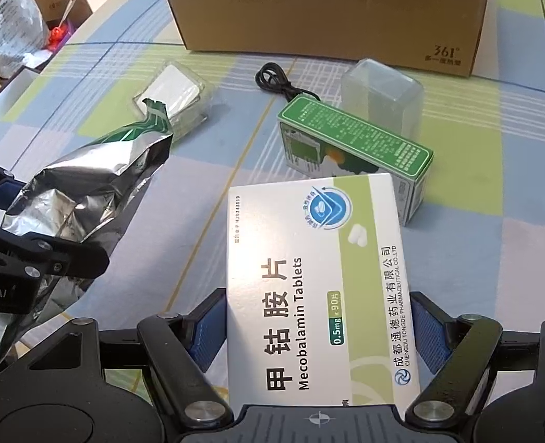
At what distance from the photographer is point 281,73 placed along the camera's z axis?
373mm

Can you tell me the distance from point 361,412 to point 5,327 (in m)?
0.161

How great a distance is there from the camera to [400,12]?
31.2 cm

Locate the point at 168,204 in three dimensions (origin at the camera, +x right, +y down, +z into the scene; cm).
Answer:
(-9.0, -1.4, 32.9)

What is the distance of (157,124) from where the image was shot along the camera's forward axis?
0.641ft

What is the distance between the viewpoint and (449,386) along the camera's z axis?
0.206 feet

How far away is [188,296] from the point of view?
0.923 ft

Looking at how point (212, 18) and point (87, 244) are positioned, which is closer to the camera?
point (87, 244)

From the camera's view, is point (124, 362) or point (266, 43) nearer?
point (124, 362)

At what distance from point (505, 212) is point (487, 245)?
3.7 centimetres

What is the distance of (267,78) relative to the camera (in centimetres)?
39.3

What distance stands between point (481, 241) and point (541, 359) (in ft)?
0.733

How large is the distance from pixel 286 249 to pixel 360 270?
0.027 meters

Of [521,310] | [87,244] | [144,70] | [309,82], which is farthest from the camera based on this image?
[144,70]

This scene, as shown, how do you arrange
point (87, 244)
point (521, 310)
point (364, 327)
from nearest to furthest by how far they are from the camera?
point (364, 327) → point (87, 244) → point (521, 310)

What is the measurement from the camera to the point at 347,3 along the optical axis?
12.75 inches

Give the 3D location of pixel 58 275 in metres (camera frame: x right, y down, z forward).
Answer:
(-0.104, 0.026, 0.167)

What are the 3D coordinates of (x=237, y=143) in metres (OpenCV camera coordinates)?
(-0.033, -0.071, 0.353)

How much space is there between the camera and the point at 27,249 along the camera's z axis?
143 mm

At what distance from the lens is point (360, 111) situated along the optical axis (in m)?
0.269

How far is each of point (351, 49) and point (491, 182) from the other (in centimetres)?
19.9

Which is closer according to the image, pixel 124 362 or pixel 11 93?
pixel 124 362

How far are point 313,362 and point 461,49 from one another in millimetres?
339
